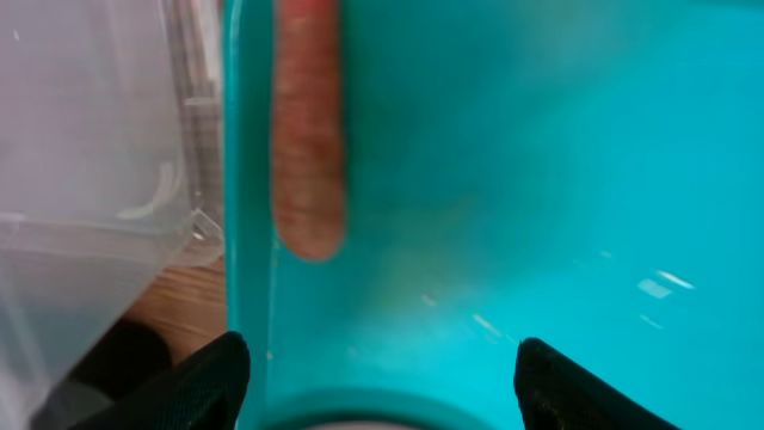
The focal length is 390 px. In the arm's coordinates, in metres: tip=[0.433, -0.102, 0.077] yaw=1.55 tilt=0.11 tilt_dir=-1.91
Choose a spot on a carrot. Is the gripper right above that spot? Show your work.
Carrot: at (306, 145)
Spot straight below the gripper: (399, 222)
Gap right in the image: about -0.035 m
Gap up in the image: about 0.034 m
Image right, in the arm's axes = (cos(yaw), sin(yaw)) = (cos(1.55), sin(1.55)) = (0.021, 1.000)
Image up, in the arm's axes = (-sin(yaw), cos(yaw)) = (-1.000, 0.021)
Move = gap right * image right + gap up * image up = -0.035 * (0.021, 1.000) + 0.034 * (-1.000, 0.021) = (-0.035, -0.034) m
Goal = tip + move = (0.433, -0.102) + (-0.035, -0.034) = (0.398, -0.136) m
Distance to move = sqrt((-0.035)^2 + (-0.034)^2) = 0.049 m
Lined up (within 0.02 m)? 0.049 >= 0.02, so no
